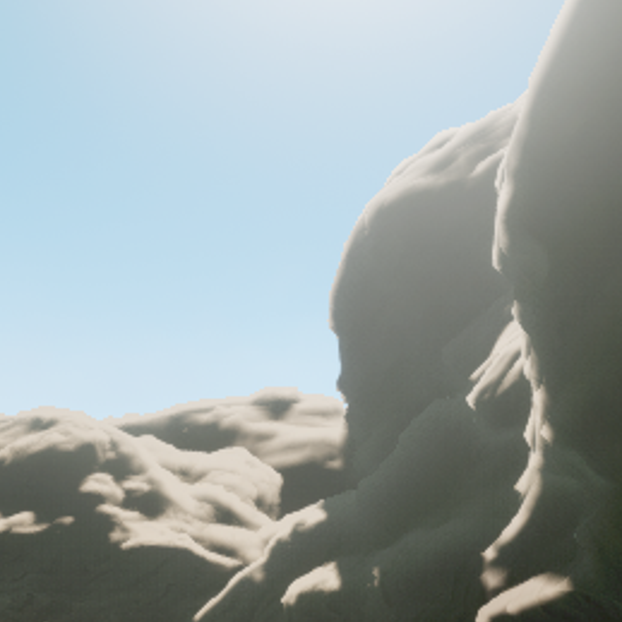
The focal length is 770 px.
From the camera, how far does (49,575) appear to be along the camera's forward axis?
53.4 meters

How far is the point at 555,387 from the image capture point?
28.6m

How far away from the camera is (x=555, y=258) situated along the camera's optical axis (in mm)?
29963

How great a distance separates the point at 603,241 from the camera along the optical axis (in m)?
27.7

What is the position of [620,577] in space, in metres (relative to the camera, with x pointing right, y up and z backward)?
(10.13, -8.86, -24.93)

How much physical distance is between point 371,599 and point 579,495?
59.2 feet

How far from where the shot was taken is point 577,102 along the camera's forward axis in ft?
91.0

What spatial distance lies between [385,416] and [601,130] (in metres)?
54.2

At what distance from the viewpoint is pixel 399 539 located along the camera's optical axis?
157 ft

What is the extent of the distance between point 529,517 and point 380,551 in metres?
16.9

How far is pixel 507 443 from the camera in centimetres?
4654

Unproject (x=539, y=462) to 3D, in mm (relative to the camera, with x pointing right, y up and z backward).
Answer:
(9102, -6333, -31337)

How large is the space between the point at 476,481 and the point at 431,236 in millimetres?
34735

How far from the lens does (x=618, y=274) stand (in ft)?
84.5

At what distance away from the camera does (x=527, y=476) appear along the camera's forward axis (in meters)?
35.0

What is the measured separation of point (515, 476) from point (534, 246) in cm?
1642

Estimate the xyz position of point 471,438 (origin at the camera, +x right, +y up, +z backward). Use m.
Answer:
(10.47, -8.77, -51.18)
